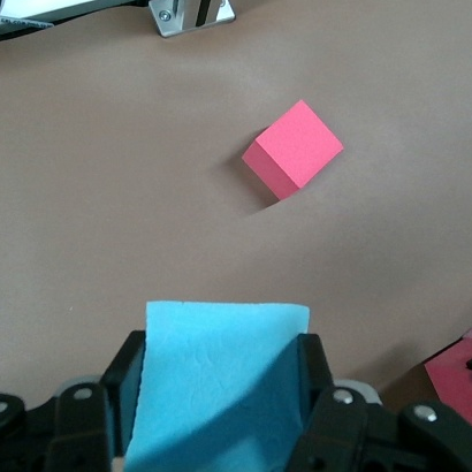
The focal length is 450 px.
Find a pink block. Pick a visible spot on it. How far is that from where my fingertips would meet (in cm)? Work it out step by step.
Where the fingertips would meet: pixel (224, 369), depth ≈ 16.4 cm
Pink block: pixel (288, 154), depth ≈ 39.5 cm
Ahead = object depth - fingertip depth = 39.5 - 16.4 = 23.1 cm
Right of the fingertips ≈ 4.2 cm
Down from the fingertips ≈ -10.3 cm
Straight-line distance = sqrt(ahead^2 + right^2 + down^2) = sqrt(23.1^2 + 4.2^2 + (-10.3)^2) = 25.6 cm
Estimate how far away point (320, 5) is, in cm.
49.7
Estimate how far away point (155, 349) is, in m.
0.14
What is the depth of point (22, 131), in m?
0.40
